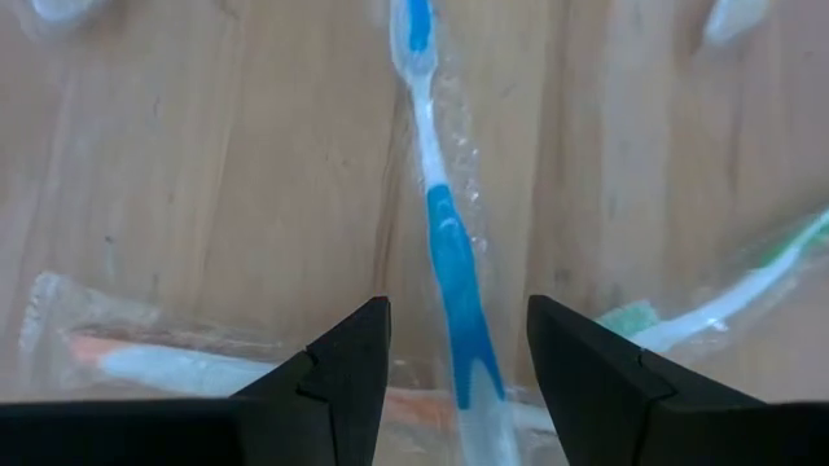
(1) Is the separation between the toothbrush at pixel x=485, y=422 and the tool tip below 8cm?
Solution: Yes
